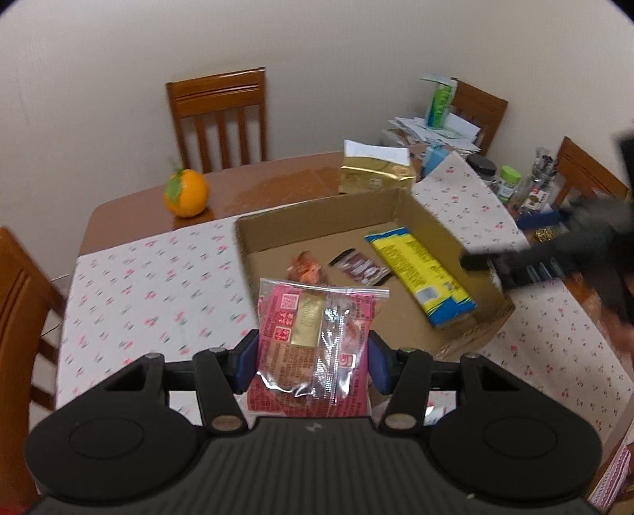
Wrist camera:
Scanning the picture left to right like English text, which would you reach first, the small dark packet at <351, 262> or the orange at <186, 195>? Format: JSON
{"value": "the orange"}

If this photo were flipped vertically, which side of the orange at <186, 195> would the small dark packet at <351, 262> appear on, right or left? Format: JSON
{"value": "right"}

